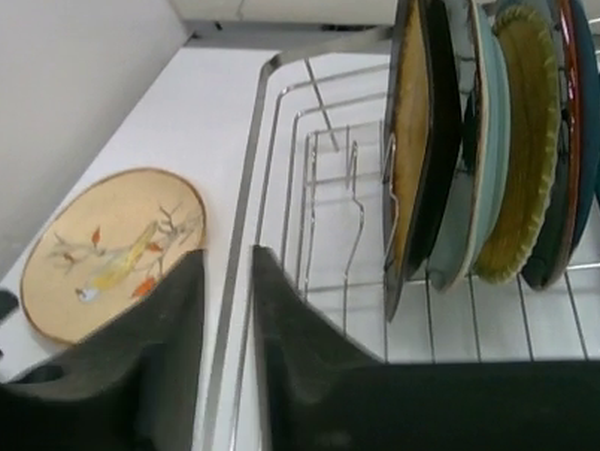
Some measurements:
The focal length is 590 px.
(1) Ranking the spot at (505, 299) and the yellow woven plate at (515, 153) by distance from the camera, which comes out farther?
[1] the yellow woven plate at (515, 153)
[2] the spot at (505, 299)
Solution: [2] the spot at (505, 299)
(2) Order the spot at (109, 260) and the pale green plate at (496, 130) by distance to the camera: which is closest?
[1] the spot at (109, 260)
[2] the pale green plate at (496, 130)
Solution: [2] the pale green plate at (496, 130)
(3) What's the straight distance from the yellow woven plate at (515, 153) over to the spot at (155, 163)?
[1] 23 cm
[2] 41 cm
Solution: [2] 41 cm
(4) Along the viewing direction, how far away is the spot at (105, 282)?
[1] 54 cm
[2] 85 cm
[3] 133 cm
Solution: [1] 54 cm
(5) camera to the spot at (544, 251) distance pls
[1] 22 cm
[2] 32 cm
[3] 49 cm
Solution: [2] 32 cm
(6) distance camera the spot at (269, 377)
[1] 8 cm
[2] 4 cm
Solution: [1] 8 cm
